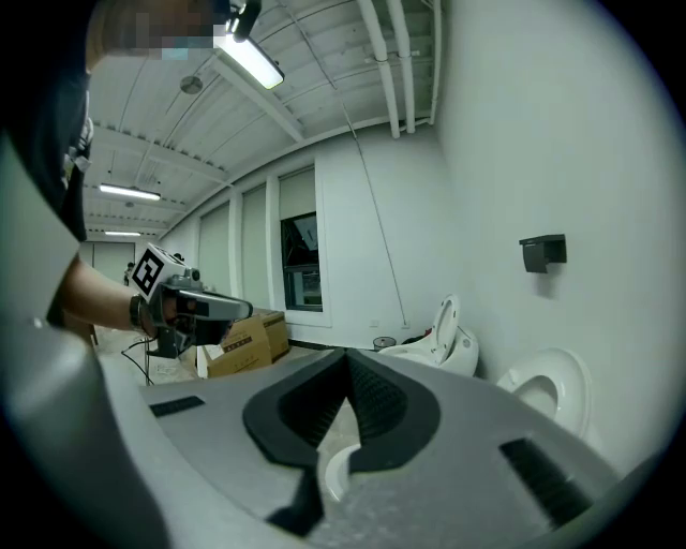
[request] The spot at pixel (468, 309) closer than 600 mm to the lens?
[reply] no
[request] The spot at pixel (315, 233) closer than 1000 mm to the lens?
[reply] no
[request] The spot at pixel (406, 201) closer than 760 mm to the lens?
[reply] no
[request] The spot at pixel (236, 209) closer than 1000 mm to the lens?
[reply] no
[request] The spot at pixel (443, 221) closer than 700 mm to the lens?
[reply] no
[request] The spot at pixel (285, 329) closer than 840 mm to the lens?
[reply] no
